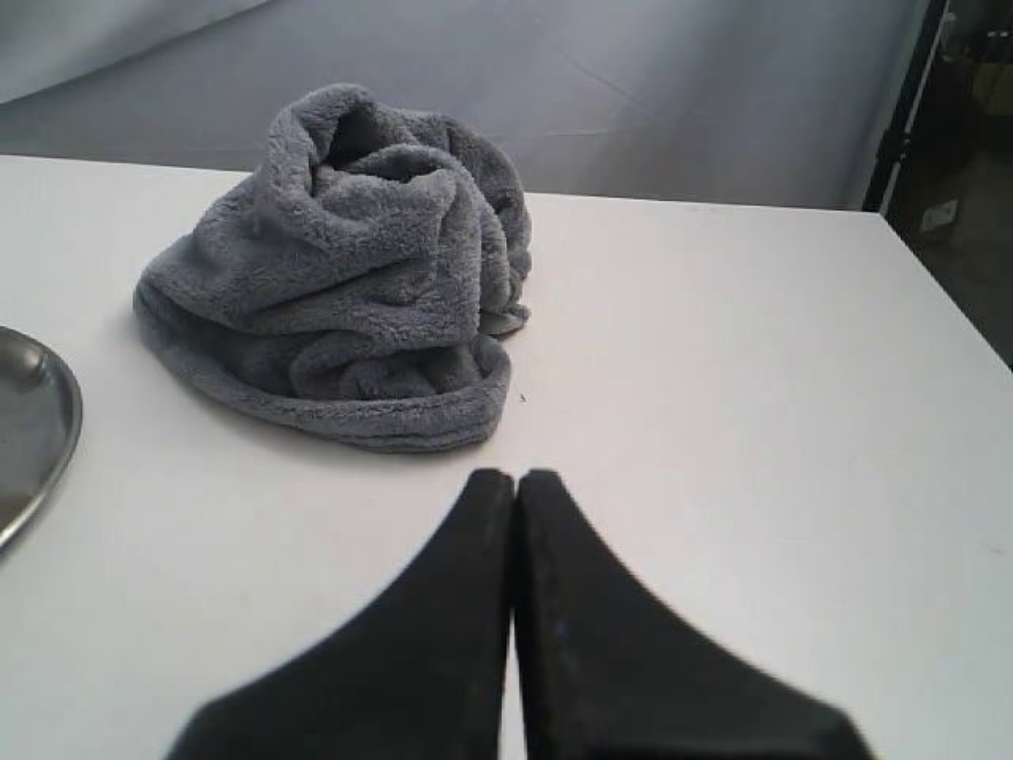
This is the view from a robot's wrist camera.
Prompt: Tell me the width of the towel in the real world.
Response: 19.5 cm

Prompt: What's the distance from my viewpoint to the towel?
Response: 38.1 cm

